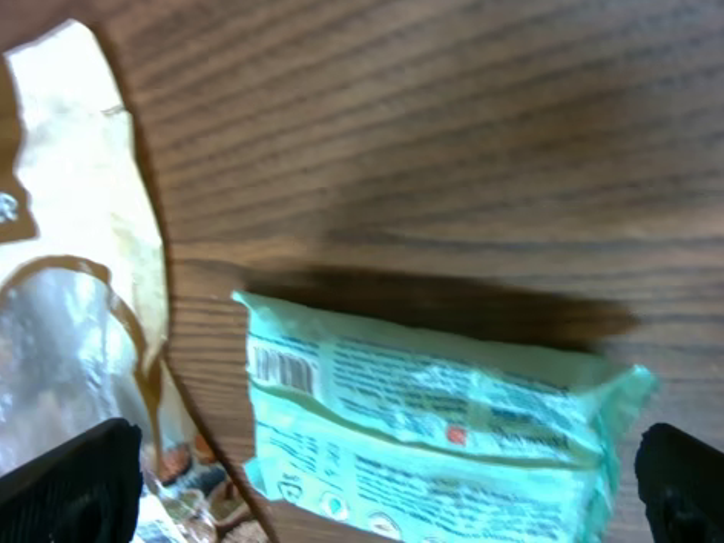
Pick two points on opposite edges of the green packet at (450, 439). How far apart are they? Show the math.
True size ≈ 11.4 cm
Edges: (253, 404), (617, 469)
Size in the image = √((617 - 253)² + (469 - 404)²) = 370 px
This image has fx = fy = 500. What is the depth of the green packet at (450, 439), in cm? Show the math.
Depth = focal length · true size / size in the image = 500 · 11.4 / 370 = 15.4 cm
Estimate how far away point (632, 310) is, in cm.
13.9
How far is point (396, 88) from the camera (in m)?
0.139
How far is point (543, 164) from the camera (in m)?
0.134
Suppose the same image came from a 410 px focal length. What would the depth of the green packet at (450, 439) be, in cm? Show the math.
Depth = focal length · true size / size in the image = 410 · 11.4 / 370 = 12.6 cm
